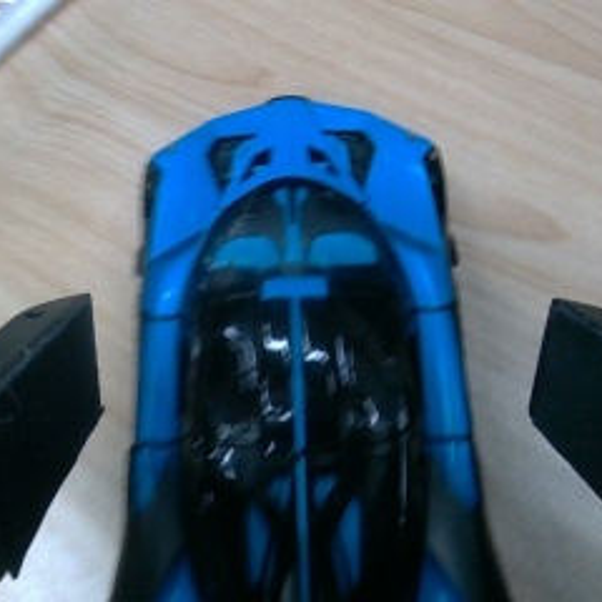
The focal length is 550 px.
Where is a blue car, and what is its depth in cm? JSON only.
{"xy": [307, 500], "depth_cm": 7.9}
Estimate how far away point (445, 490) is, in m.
0.080
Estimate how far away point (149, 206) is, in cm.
12.2
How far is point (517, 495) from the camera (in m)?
0.114
